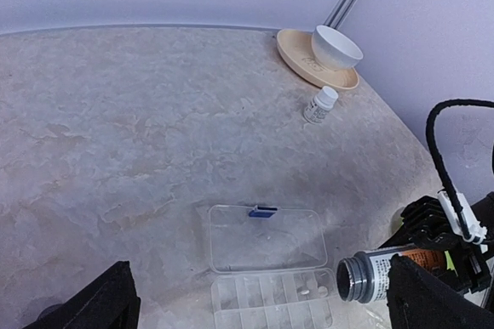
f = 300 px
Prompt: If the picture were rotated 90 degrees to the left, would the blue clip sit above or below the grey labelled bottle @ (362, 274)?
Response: Below

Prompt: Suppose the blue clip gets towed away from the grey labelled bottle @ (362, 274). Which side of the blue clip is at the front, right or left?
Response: Left

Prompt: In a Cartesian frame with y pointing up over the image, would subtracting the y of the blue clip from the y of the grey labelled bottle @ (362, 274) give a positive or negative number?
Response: Negative

